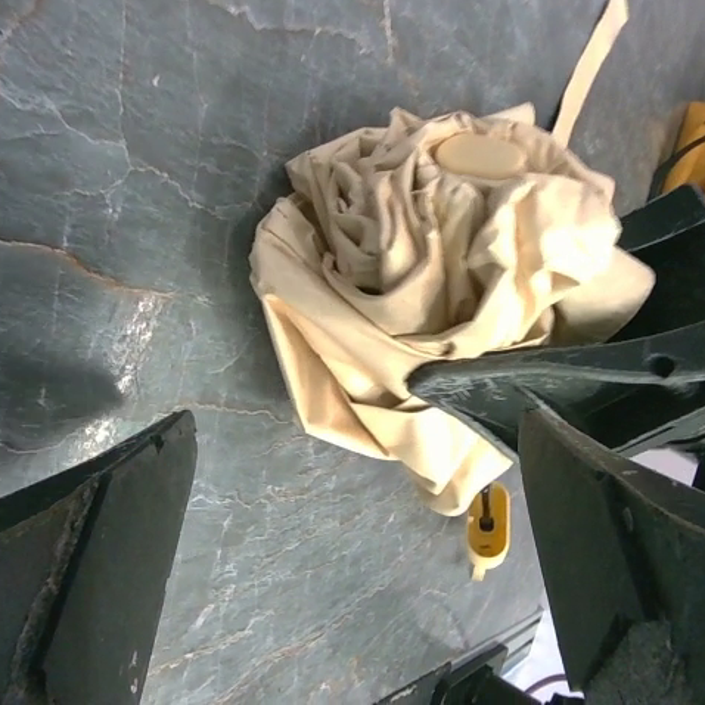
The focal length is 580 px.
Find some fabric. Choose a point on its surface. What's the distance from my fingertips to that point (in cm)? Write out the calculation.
Where the fingertips would meet: at (356, 429), depth ≈ 14.9 cm
Fabric: at (452, 236), depth ≈ 14.5 cm
Forward = object depth − fingertip depth = 14.5 − 14.9 = -0.4 cm
Right of the fingertips ≈ 2.4 cm
Down from the fingertips ≈ -4.9 cm
Total distance = √(forward² + right² + down²) = √((-0.4)² + 2.4² + (-4.9)²) = 5.5 cm
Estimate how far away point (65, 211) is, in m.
0.126
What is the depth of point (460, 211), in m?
0.141
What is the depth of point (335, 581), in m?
0.277
